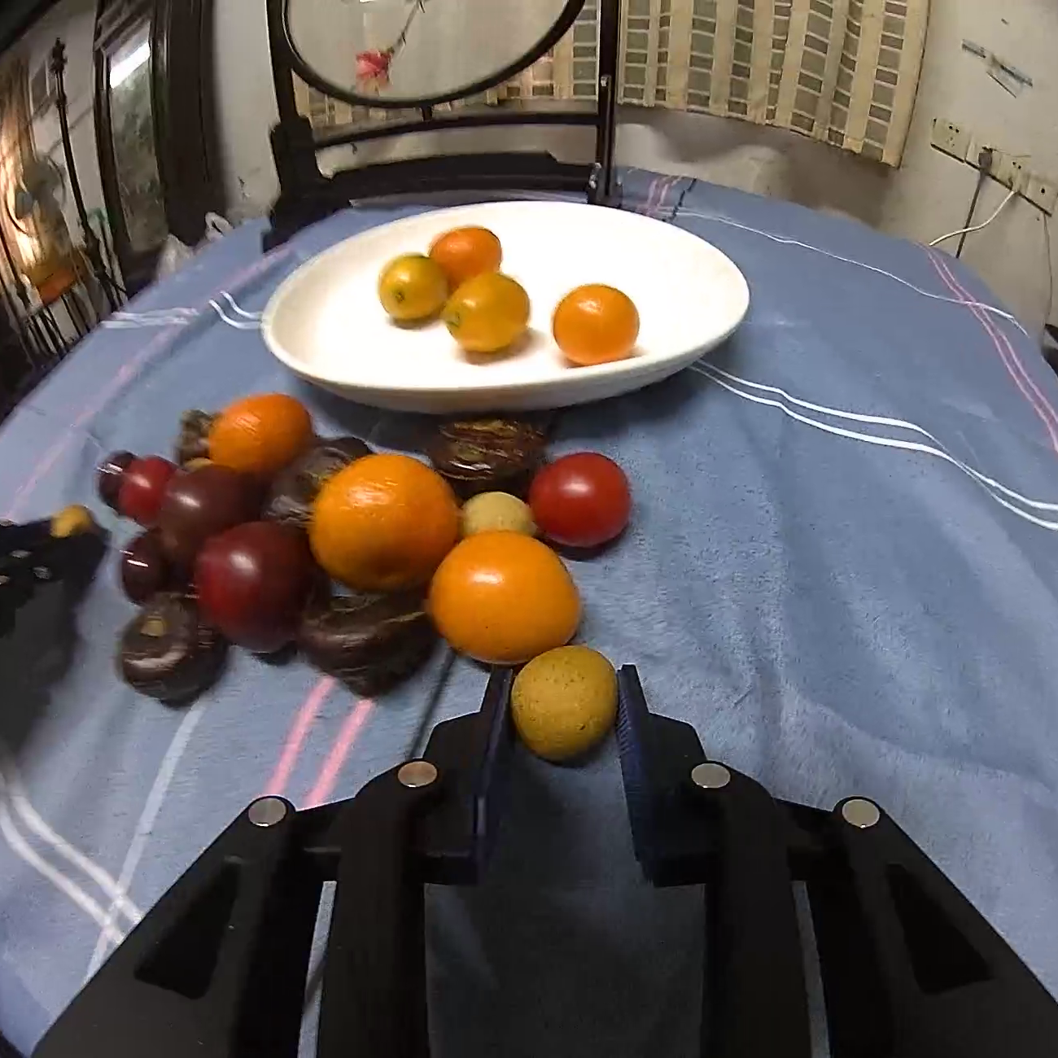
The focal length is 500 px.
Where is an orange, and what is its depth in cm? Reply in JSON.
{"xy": [504, 596], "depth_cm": 11.8}
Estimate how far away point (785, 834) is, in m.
0.06
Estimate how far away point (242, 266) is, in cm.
35.7
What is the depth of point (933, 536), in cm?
16.4
